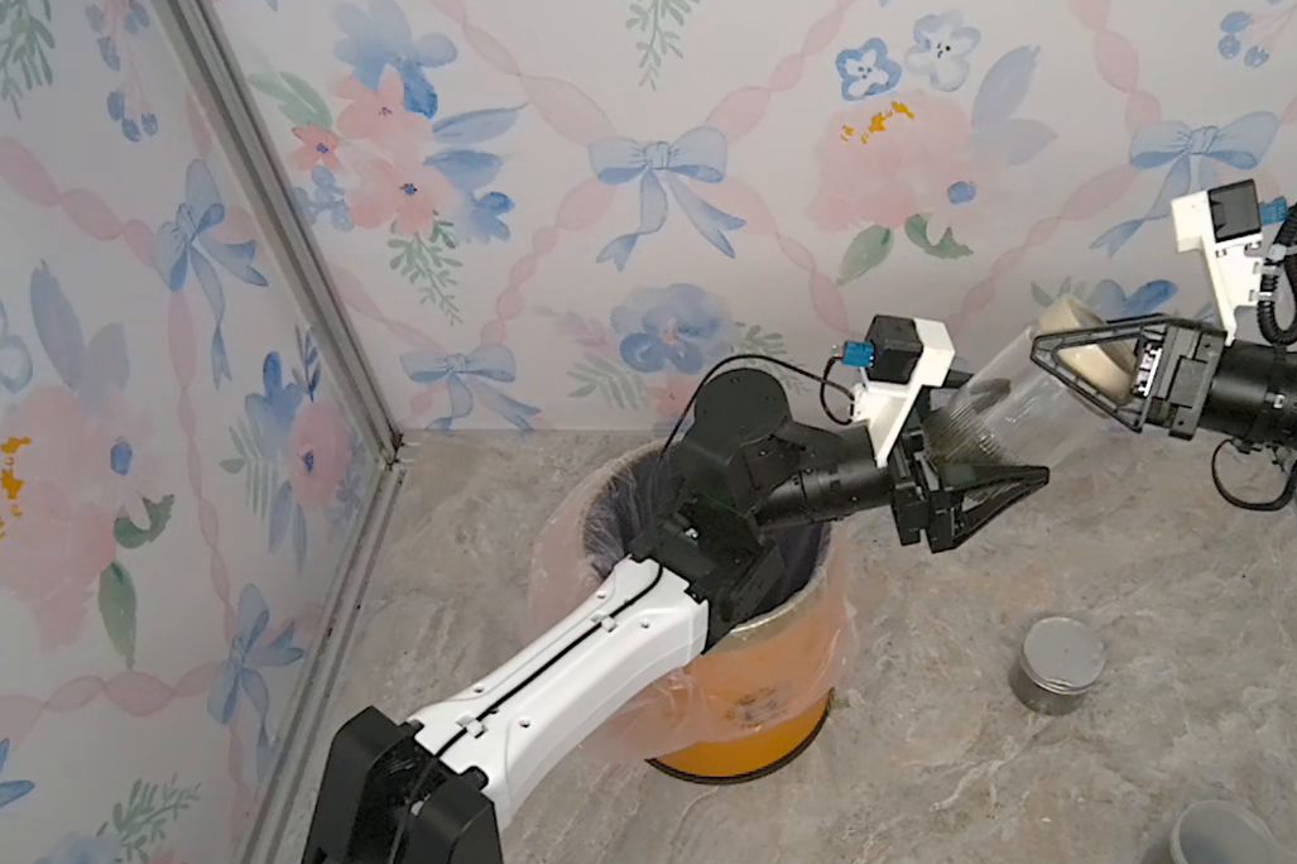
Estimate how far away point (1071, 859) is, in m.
0.892
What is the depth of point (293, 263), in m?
1.021
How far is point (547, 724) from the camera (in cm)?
49.3
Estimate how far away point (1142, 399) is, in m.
0.536
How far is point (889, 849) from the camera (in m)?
0.892
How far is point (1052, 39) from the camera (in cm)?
89.1
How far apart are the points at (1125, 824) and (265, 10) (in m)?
1.105
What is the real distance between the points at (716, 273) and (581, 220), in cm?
15.9
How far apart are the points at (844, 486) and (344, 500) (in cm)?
81.6
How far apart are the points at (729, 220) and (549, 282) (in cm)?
22.4
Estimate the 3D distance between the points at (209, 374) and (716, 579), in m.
0.632
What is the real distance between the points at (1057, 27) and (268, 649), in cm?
101.0
